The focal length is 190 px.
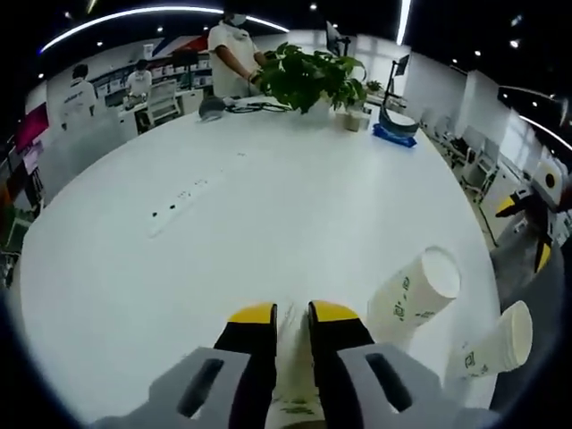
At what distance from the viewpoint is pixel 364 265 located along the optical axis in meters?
0.212

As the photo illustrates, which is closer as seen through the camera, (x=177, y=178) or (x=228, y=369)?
(x=228, y=369)

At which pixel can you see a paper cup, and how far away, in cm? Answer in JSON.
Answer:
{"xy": [294, 375], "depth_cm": 12.0}

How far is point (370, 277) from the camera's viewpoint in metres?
0.200

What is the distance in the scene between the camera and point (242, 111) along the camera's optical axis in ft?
2.407

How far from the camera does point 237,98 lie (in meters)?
1.089

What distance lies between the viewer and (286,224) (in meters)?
0.254

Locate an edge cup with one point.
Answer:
[496,344]

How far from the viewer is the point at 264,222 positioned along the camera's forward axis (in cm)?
25.5

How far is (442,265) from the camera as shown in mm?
116

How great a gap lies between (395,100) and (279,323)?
344.4 centimetres

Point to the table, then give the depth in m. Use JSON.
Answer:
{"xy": [223, 232], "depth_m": 0.235}

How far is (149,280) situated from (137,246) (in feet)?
0.219

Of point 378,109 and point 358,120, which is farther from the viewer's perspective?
point 378,109

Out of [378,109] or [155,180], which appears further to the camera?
[378,109]

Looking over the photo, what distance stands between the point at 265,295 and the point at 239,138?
42.9 cm

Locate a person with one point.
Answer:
(234, 54)

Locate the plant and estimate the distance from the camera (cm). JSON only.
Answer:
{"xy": [308, 76], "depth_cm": 44.4}

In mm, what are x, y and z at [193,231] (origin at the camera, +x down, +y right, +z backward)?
(23, -131, -232)

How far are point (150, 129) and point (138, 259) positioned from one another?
2.788 meters

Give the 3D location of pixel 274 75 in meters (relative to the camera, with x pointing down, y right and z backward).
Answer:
(-0.453, -0.050, -0.496)

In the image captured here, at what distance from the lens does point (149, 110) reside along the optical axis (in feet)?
5.640
